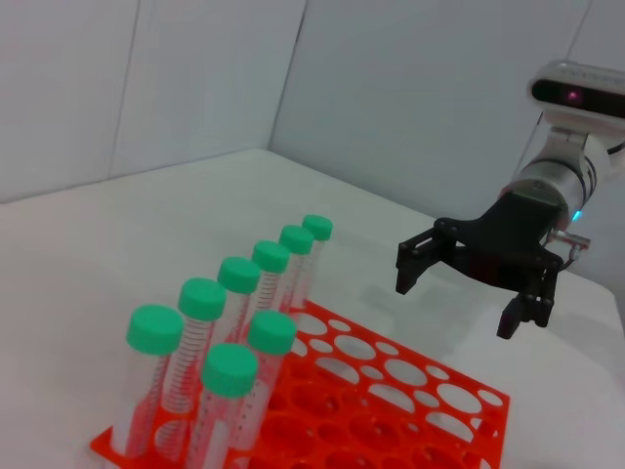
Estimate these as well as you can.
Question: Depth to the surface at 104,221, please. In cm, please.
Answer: 56.4 centimetres

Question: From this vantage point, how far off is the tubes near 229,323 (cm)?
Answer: 30.4 centimetres

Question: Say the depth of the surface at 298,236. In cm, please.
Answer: 35.8 centimetres

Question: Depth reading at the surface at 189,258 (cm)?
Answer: 54.9 centimetres

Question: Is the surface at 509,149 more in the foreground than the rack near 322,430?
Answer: no

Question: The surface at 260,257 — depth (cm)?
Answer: 32.3 centimetres

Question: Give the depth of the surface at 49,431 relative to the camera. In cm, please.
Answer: 32.3 centimetres

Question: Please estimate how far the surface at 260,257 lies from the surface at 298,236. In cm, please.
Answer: 4.2 centimetres

